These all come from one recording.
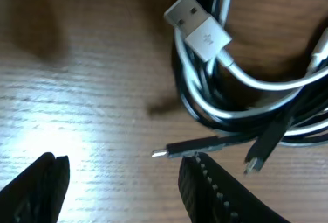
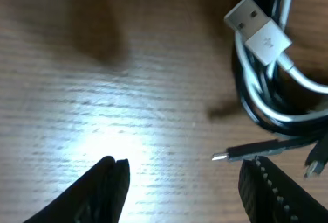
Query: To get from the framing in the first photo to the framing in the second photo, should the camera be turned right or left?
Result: left
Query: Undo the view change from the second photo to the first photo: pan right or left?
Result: left
